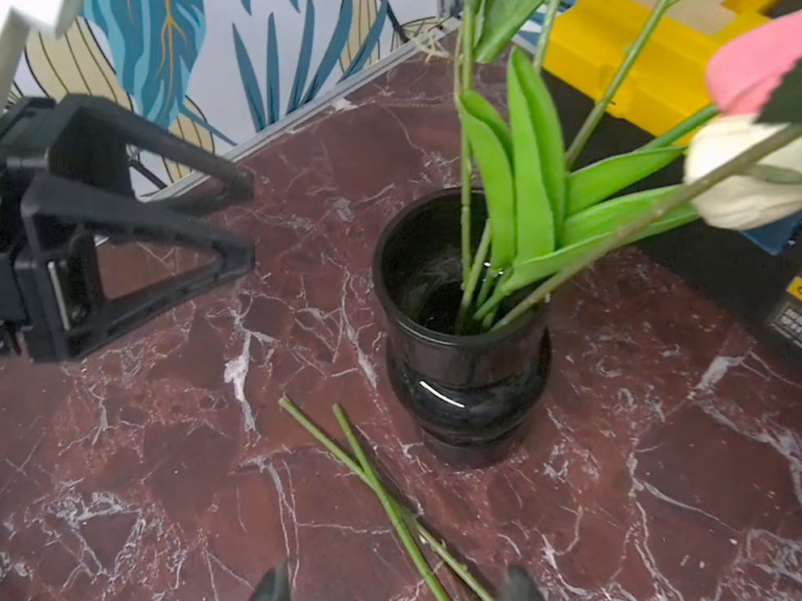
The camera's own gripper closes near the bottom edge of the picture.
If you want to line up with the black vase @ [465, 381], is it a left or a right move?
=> Should be right.
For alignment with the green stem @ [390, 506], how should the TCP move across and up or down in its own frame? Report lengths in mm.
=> Aligning the claw with the green stem @ [390, 506] in gripper coordinates takes 3 mm to the left and 215 mm down.
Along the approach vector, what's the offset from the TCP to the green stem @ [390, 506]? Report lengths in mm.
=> 214 mm ahead.
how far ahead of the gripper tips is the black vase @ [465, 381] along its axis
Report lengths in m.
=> 0.174 m or so.
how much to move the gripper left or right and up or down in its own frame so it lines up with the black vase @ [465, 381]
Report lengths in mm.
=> You'd move 38 mm to the right and 85 mm down.
